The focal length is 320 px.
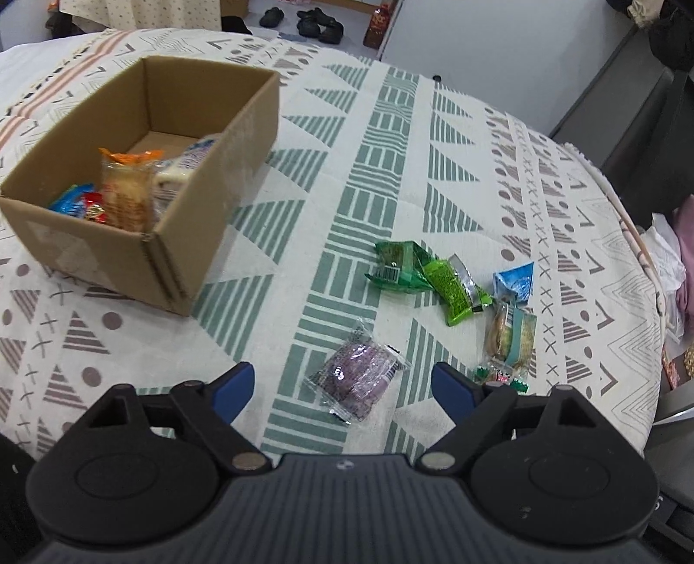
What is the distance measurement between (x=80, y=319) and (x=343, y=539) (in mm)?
248

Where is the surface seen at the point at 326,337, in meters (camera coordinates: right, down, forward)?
(-0.012, 0.036, 0.230)

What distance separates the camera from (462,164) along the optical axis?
36.8 cm

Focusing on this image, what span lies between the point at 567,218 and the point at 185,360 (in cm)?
48.7

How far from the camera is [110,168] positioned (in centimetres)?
15.2

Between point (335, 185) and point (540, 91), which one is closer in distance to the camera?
point (335, 185)

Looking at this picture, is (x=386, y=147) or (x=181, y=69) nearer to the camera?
(x=181, y=69)

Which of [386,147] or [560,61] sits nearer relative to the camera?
[386,147]

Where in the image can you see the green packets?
[430, 275]

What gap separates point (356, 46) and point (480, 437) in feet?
6.30

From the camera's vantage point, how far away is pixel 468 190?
346 mm

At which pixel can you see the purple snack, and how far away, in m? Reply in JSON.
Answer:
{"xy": [358, 378], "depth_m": 0.202}

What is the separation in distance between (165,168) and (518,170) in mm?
439

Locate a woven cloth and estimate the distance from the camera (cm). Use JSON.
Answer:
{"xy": [391, 143], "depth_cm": 35.4}

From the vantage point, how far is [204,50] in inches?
15.66

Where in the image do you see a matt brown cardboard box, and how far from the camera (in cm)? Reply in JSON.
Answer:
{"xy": [209, 181], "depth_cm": 17.0}

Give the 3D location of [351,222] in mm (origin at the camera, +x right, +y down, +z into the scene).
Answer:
(7, -58, 284)

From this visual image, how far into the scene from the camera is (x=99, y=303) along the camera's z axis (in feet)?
0.63

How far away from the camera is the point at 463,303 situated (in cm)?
25.2

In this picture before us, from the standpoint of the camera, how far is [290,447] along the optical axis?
0.627 feet

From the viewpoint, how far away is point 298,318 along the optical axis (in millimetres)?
232
